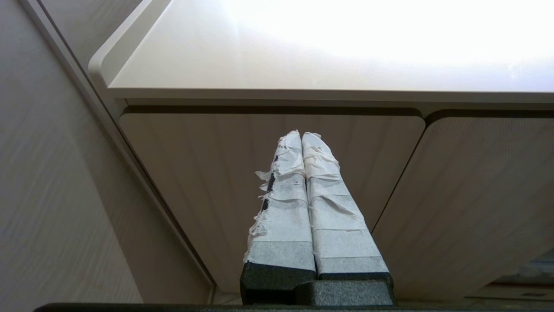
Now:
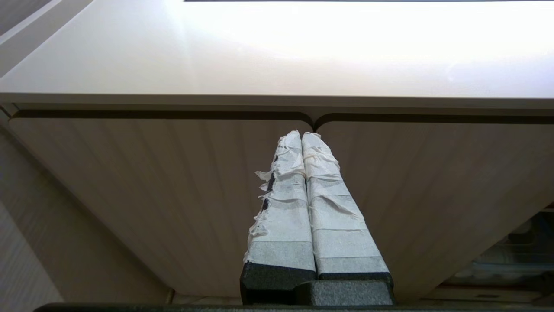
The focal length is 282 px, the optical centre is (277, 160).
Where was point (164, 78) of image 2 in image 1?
[280, 73]
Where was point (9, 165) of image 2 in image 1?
[104, 161]
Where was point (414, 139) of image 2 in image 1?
[523, 134]
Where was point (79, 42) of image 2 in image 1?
[178, 39]
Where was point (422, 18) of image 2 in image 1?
[516, 15]
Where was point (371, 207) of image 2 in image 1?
[453, 203]
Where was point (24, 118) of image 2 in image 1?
[136, 114]
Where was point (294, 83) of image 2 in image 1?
[413, 79]
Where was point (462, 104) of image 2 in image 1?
out of view
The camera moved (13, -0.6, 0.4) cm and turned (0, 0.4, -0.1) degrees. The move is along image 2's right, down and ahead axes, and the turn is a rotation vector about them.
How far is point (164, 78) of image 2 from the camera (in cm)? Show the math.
In image 1: (280, 73)
Lens distortion: small
Corrected for the turn = (280, 73) rotated by (0, -0.4, 0.1) degrees = (278, 73)
Parallax in x = 278 - 164 = 114 px
Pixels from centre = 278 - 277 = 1 px
Depth = (focal length · move right - pixels from centre · move ahead) / parallax = (282 · 13 - 1 · 0.4) / 114 = (3666 - 0.4) / 114 = 3665.6 / 114 = 32.2 cm
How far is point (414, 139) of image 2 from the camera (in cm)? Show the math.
In image 1: (523, 134)
Lens distortion: small
Corrected for the turn = (523, 134) rotated by (0, -0.4, 0.1) degrees = (520, 135)
Parallax in x = 520 - 414 = 106 px
Pixels from centre = 520 - 277 = 243 px
Depth = (focal length · move right - pixels from centre · move ahead) / parallax = (282 · 13 - 243 · 0.4) / 106 = (3666 - 97.2) / 106 = 3568.8 / 106 = 33.7 cm
